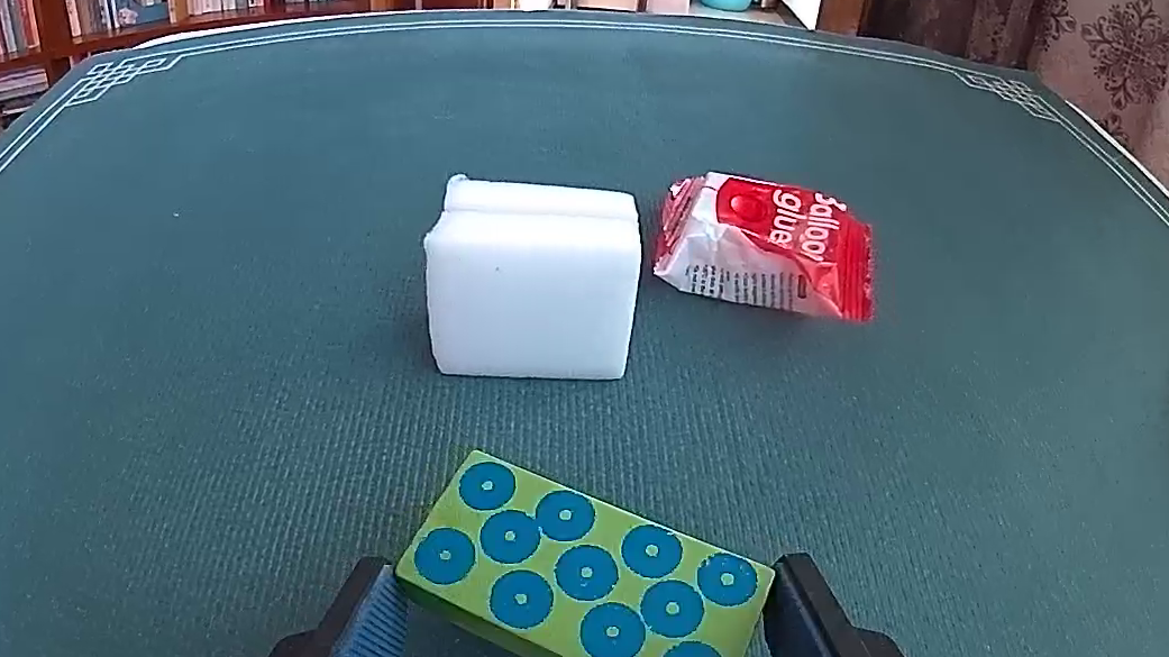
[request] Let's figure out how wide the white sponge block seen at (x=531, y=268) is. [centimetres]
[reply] Approximately 5.3 centimetres.
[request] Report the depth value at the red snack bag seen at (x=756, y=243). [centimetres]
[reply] Approximately 19.8 centimetres.
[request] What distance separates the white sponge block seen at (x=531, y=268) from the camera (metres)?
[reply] Approximately 0.167 metres.
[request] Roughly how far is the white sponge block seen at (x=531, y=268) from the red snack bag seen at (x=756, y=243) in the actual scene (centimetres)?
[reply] Approximately 7.2 centimetres.
